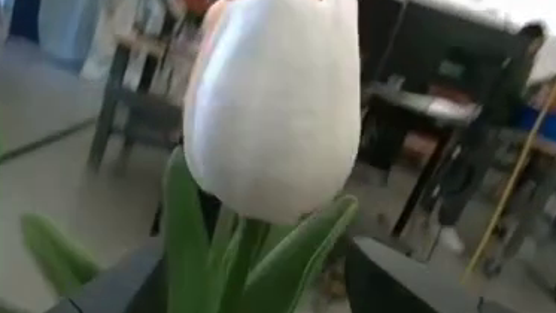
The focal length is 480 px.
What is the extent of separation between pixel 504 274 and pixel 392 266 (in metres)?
3.954

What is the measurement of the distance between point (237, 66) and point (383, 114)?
2952 mm

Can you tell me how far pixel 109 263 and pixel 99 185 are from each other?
29.11 inches

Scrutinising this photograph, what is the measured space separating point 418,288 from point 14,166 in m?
2.758

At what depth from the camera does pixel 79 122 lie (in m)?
3.390

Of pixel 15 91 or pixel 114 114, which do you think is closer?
pixel 114 114

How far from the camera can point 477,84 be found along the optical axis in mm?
2774

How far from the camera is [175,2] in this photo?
9.234 feet

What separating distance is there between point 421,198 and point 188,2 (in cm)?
187.9

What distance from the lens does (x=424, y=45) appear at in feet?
9.386

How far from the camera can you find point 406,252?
3.096 meters

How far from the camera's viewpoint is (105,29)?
4844 mm

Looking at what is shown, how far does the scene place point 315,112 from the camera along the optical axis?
111 millimetres

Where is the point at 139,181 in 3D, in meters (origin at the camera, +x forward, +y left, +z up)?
(2.840, 0.836, -0.148)

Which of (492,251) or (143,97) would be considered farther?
(492,251)

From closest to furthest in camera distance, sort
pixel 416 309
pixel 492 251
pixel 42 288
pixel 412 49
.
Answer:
1. pixel 416 309
2. pixel 42 288
3. pixel 412 49
4. pixel 492 251

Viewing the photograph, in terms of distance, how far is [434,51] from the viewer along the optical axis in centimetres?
285.5

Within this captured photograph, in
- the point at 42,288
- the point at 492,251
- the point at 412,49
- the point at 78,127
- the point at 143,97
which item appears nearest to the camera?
the point at 42,288

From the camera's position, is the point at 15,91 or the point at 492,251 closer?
the point at 15,91

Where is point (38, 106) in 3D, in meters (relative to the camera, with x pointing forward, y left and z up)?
(3.379, 1.752, 0.367)

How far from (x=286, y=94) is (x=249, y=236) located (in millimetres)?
36

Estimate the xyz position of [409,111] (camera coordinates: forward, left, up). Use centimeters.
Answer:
(291.9, -74.8, 25.9)

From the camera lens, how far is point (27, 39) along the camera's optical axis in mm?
4870
